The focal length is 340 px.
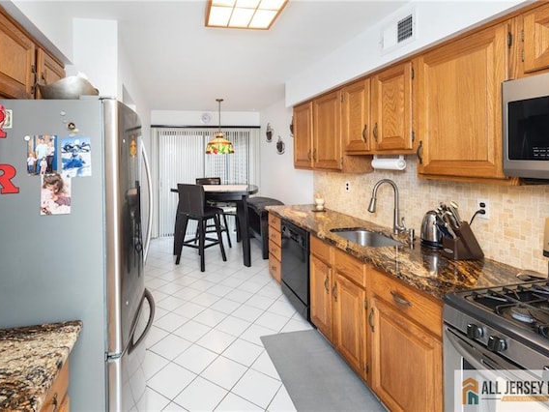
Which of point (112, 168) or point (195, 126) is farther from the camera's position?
point (195, 126)

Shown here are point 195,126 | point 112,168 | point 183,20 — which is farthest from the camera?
point 195,126

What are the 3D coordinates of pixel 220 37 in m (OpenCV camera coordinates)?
(-0.44, -1.38, 2.78)

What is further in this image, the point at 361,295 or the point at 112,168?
the point at 361,295

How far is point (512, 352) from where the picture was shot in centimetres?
110

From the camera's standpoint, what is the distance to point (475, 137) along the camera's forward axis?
66.0 inches

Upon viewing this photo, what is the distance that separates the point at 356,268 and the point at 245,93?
377 centimetres

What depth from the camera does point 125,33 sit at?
8.61ft

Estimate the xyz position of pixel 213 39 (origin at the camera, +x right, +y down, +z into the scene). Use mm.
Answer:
(-511, -1385, 2818)

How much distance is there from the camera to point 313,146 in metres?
3.62

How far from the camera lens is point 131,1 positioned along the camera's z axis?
213 centimetres

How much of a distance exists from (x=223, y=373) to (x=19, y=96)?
2044 millimetres

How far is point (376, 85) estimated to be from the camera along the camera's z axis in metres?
2.48

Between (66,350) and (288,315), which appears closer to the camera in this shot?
(66,350)

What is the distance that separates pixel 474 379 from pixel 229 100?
5256 millimetres

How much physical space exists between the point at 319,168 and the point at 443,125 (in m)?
1.73

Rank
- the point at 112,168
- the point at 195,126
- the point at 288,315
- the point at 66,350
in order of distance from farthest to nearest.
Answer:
the point at 195,126, the point at 288,315, the point at 112,168, the point at 66,350

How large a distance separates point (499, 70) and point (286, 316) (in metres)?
2.51

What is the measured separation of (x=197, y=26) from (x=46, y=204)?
72.9 inches

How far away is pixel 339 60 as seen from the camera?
2.98 meters

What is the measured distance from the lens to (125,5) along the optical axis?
2.18 m

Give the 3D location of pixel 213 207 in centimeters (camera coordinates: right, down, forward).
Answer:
(-93, 2, 511)

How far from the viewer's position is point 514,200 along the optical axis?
1781 millimetres
